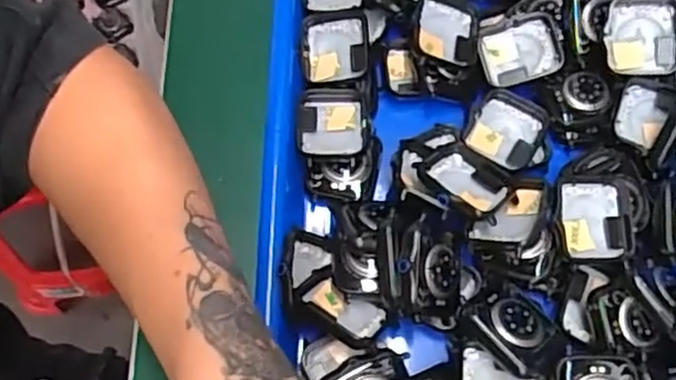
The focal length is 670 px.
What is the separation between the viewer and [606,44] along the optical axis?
35.3cm

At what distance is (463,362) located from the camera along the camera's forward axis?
0.302m

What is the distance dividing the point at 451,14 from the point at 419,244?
0.144m

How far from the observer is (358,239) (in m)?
0.314

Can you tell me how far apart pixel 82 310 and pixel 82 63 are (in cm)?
74.5

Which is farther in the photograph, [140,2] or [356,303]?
[140,2]

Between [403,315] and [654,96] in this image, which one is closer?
[403,315]

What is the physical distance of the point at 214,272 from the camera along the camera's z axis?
10.06 inches

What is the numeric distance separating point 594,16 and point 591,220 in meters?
0.113

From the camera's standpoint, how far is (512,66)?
14.73 inches

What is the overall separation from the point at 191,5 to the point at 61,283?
1.969 feet

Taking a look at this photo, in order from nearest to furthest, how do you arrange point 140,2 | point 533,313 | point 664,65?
1. point 533,313
2. point 664,65
3. point 140,2

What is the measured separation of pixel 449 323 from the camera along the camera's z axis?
1.034 feet

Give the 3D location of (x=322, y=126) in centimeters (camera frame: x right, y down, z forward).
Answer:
(-0.8, -3.4, 35.9)

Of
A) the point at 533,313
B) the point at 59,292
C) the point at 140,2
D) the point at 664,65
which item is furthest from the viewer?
the point at 59,292

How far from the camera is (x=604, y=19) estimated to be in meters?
0.360

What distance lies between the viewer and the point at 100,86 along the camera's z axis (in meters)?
0.323

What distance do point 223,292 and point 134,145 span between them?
89 millimetres

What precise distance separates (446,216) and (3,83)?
8.47 inches

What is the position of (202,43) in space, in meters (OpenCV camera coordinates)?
(-0.100, -0.108, 0.495)

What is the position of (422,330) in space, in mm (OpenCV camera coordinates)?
(42, 70, 334)

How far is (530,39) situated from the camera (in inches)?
14.63

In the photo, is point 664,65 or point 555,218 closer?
point 555,218
